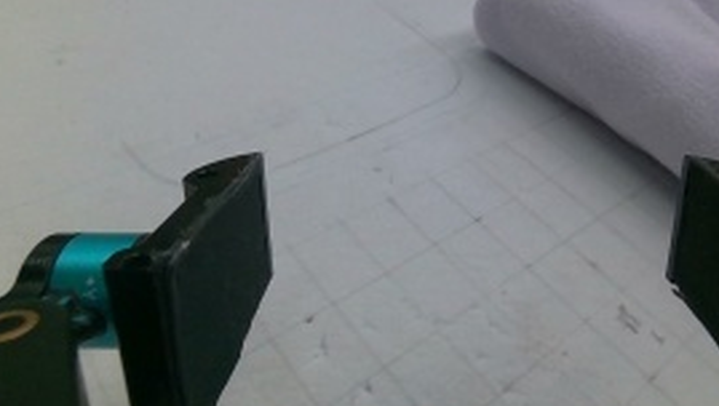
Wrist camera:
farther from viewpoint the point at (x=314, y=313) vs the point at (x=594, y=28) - The point at (x=594, y=28)
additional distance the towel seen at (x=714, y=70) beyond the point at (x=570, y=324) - 27 mm
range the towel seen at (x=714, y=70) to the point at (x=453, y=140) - 100 mm
